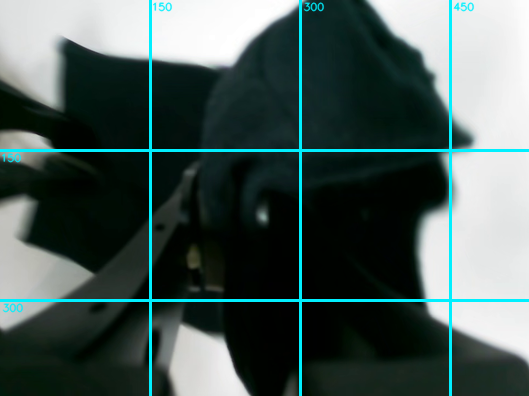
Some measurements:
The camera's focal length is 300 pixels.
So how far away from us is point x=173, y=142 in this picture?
228 millimeters
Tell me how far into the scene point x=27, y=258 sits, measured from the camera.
271 millimeters
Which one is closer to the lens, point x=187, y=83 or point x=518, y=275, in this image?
Point x=518, y=275
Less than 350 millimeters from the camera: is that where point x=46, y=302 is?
Yep
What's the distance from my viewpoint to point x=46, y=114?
244 millimeters
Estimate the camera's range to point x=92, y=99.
280 millimeters
